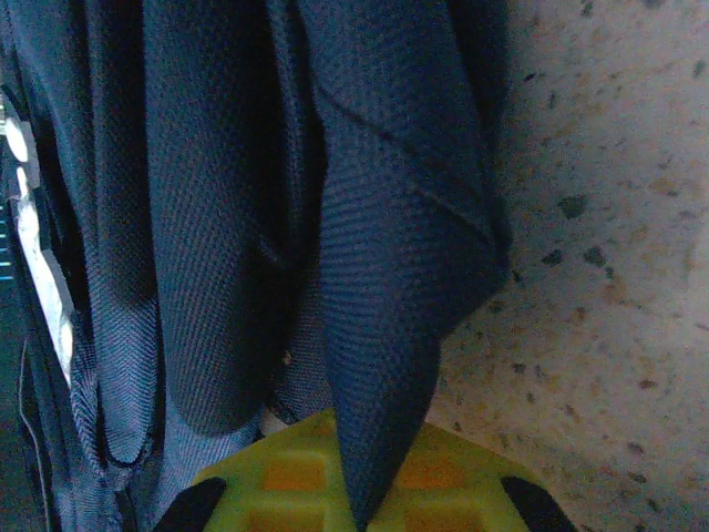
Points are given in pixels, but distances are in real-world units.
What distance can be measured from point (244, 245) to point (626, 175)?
0.061 metres

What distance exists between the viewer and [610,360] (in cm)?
6.6

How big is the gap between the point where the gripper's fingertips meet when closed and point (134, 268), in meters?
0.061

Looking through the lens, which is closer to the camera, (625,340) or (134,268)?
(625,340)

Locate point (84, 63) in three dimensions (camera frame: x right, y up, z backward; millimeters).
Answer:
(-55, 42, -86)

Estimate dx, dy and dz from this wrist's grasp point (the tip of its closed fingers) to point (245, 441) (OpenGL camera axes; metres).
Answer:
(-0.028, -0.006, -0.009)

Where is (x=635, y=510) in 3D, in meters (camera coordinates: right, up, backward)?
(0.043, -0.037, -0.065)

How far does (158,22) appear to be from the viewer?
6.6cm

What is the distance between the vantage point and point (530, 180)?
7.4 cm

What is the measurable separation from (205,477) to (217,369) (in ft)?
0.078

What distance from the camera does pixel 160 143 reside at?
0.236ft

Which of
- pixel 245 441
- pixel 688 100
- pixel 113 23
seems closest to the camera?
pixel 688 100

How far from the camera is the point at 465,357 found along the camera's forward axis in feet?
0.288

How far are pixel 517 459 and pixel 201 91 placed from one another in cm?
8.4

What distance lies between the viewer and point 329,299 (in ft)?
0.213

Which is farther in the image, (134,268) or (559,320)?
(134,268)

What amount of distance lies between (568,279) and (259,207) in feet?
0.173

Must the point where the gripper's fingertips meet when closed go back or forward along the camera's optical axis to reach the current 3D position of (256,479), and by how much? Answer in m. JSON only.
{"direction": "back", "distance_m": 0.029}

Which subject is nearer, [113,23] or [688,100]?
[688,100]

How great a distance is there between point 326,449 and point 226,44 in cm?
6.6

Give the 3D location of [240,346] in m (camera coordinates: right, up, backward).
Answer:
(-0.022, -0.015, -0.084)

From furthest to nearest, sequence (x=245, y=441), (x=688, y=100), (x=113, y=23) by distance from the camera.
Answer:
(x=245, y=441) → (x=113, y=23) → (x=688, y=100)

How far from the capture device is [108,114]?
82 millimetres

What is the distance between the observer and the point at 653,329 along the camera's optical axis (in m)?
0.062

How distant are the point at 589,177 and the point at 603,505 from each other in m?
0.052

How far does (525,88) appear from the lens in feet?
0.242

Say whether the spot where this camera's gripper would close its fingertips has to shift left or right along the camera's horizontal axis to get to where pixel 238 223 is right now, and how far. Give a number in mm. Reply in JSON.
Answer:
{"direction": "left", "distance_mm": 21}
